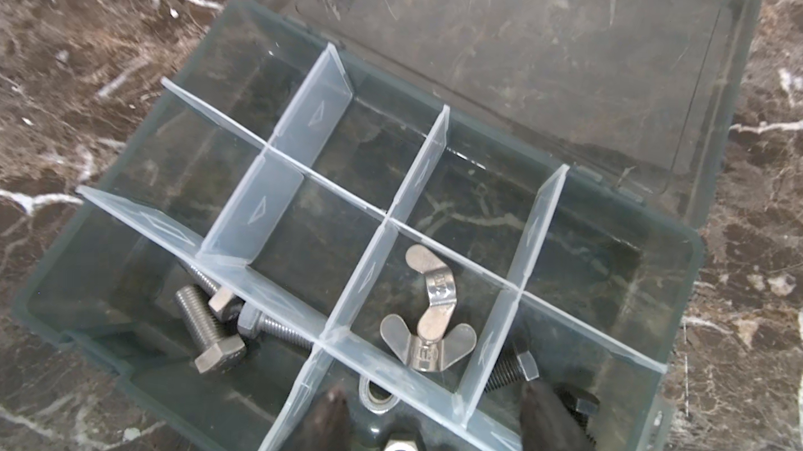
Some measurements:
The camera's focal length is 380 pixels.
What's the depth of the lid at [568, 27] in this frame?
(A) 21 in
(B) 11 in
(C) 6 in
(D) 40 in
(B) 11 in
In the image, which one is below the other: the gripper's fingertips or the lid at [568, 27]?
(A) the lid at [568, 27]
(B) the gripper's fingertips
(B) the gripper's fingertips
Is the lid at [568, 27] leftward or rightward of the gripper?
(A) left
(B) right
(B) right
